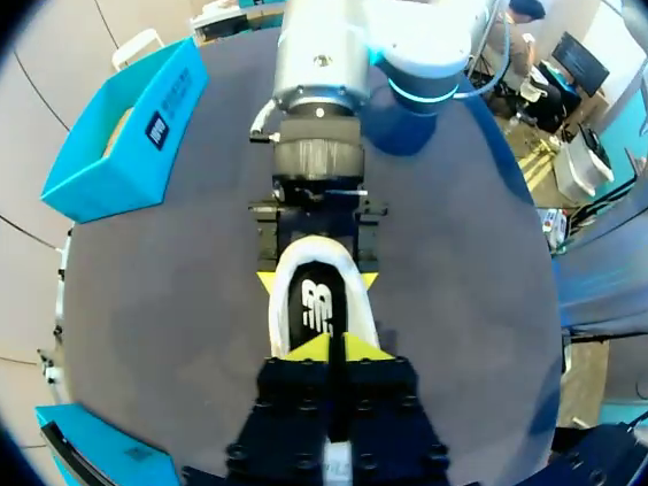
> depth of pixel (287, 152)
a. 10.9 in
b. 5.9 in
b
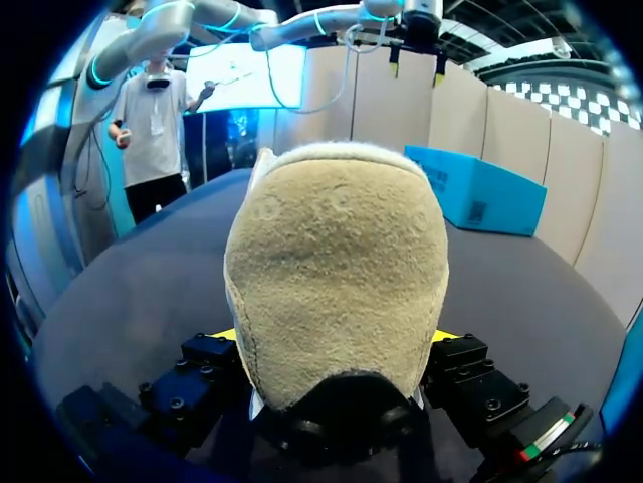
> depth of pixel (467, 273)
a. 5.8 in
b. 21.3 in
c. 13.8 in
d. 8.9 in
d
